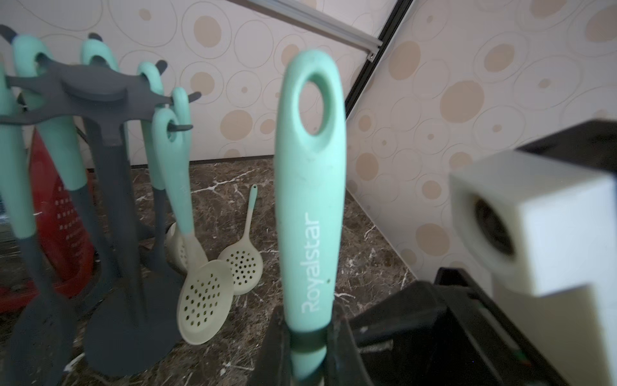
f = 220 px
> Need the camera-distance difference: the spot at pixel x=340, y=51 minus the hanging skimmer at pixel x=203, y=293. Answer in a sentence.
How much farther the spot at pixel x=340, y=51 is than the hanging skimmer at pixel x=203, y=293 from the camera: 0.377 meters.
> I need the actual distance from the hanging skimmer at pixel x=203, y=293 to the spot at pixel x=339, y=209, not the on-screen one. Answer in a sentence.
Between the hanging skimmer at pixel x=203, y=293 and the spot at pixel x=339, y=209, the distance is 0.325 meters.
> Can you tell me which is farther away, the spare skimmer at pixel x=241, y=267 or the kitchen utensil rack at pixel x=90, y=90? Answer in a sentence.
Checking the spare skimmer at pixel x=241, y=267 against the kitchen utensil rack at pixel x=90, y=90, the farther from the camera turns out to be the spare skimmer.
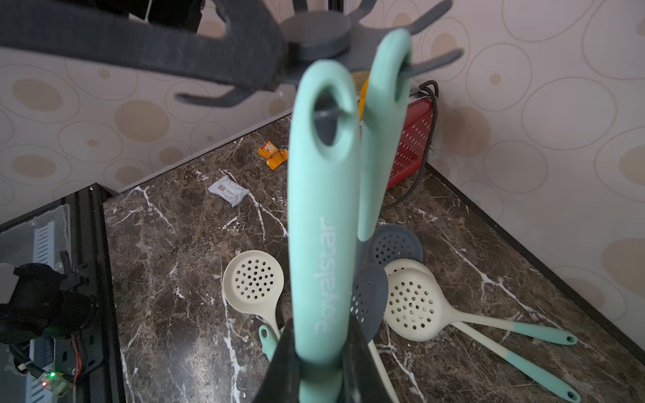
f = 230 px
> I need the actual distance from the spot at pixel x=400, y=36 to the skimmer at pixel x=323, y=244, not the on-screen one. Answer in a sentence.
Between the spot at pixel x=400, y=36 and the skimmer at pixel x=323, y=244, the distance is 0.064 meters.
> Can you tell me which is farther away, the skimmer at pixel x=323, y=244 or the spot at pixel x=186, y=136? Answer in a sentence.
Checking the skimmer at pixel x=323, y=244 against the spot at pixel x=186, y=136, the farther from the camera turns out to be the spot at pixel x=186, y=136.
